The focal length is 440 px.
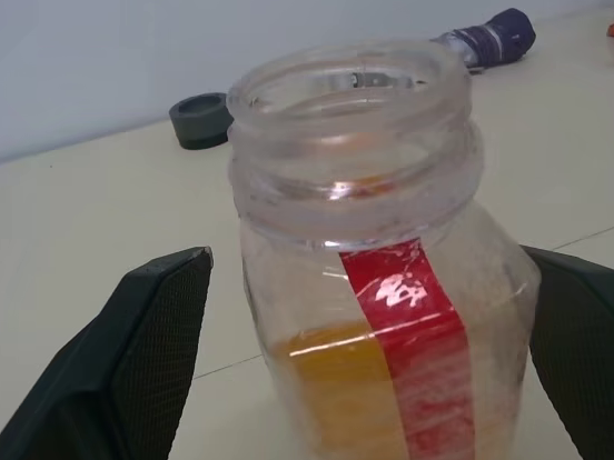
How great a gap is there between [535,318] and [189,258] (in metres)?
0.068

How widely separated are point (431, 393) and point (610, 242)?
0.214m

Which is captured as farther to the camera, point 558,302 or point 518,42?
point 518,42

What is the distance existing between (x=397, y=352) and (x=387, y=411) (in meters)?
0.011

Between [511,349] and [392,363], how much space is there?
2.8 centimetres

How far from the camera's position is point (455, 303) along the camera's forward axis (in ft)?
0.236

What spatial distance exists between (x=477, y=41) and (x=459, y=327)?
465 millimetres

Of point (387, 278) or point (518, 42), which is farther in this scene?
point (518, 42)

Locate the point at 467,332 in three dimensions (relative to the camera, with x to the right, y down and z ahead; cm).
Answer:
(2.6, 1.7, 7.1)

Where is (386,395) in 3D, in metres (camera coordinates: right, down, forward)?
(0.013, 0.027, 0.071)

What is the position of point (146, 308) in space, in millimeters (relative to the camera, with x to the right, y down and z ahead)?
(-25, 12, 69)

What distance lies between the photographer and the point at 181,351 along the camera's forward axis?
0.268ft

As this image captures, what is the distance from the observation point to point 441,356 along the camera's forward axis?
0.071m

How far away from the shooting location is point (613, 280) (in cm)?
7.1

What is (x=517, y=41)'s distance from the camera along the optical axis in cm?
45.6

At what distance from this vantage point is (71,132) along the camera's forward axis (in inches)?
19.44

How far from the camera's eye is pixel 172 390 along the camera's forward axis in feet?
0.252

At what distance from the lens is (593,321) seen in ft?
0.226

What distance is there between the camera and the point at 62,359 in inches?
2.45

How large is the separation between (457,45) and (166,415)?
1.556ft
